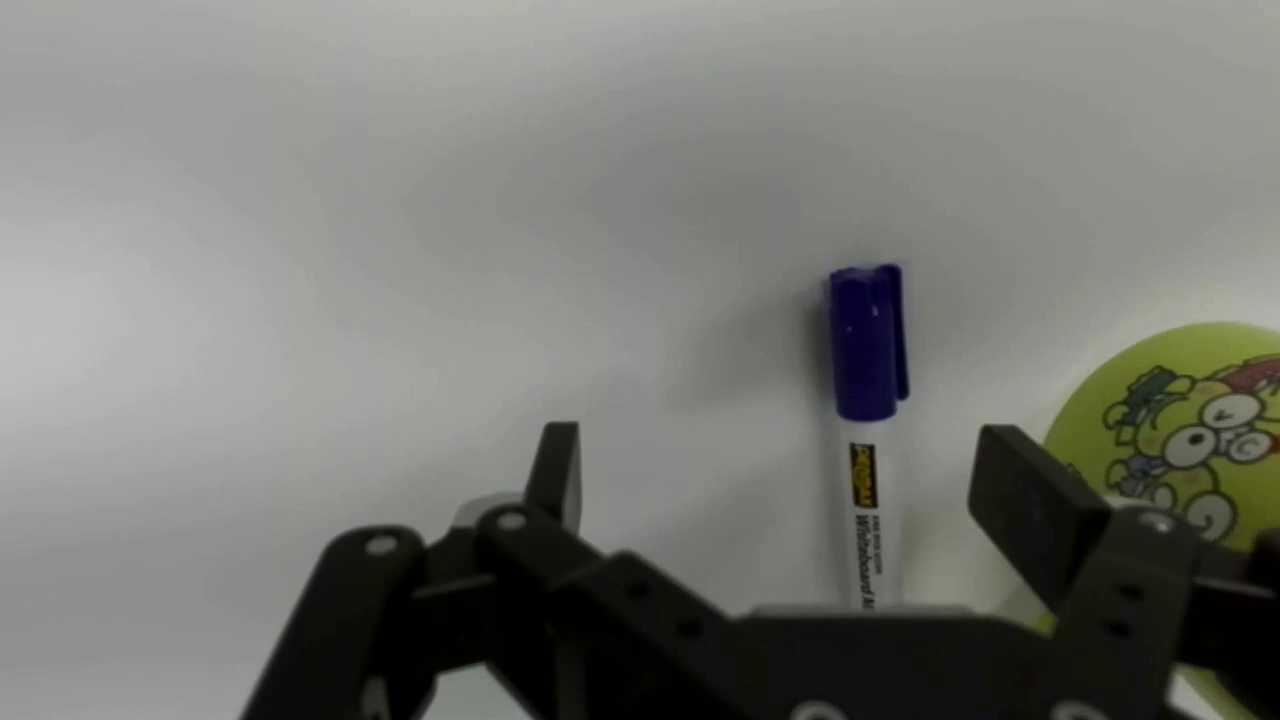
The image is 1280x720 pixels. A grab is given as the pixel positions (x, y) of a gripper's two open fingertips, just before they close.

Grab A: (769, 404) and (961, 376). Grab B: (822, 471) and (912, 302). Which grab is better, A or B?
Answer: A

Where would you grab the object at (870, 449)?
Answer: [[793, 454], [928, 431]]

